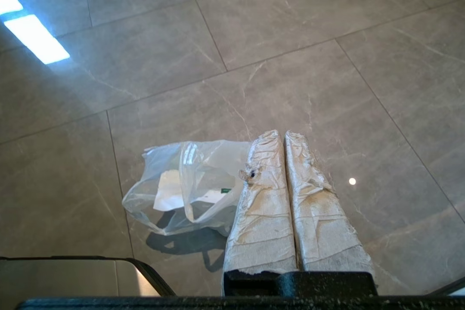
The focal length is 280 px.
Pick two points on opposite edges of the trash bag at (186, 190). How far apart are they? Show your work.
Actual size ≈ 20.0 cm
Endpoints: (186, 142), (186, 232)
Size in the image = 232 - 142 = 90 px
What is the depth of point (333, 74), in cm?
94.1
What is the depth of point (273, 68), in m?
0.96
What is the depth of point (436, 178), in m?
0.78
